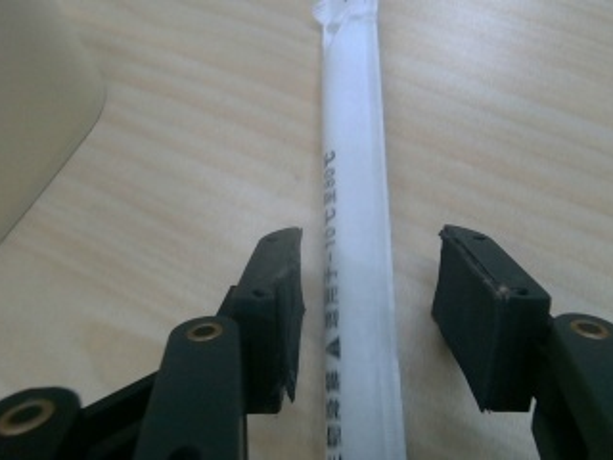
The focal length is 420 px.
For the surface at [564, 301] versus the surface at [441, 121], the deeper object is the surface at [441, 121].
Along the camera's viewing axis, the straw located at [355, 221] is 4.0 inches out.
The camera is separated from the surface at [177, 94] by 5.7 inches.
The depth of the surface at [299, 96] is 5.5 inches.
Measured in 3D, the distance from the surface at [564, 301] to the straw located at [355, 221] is 2.4 inches.
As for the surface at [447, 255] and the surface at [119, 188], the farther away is the surface at [119, 188].
